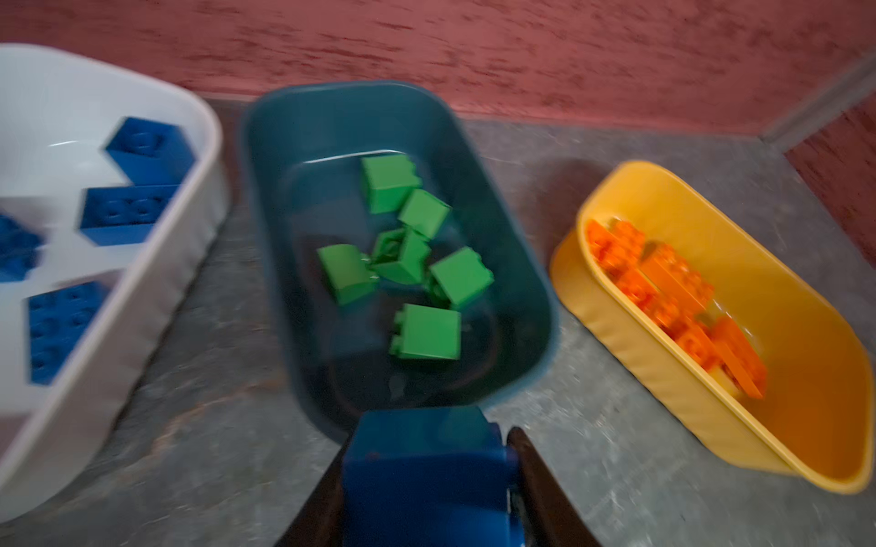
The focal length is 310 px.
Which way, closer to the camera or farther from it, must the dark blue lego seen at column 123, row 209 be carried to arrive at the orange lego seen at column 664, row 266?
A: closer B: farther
B: farther
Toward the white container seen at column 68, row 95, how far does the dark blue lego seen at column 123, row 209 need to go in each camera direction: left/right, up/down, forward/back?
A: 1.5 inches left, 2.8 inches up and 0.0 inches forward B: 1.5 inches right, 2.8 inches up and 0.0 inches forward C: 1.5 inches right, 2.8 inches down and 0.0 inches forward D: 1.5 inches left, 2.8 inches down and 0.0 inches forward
A: 1.5 inches left, 2.8 inches up and 0.0 inches forward
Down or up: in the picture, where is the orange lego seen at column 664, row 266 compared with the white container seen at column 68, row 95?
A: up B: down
B: down
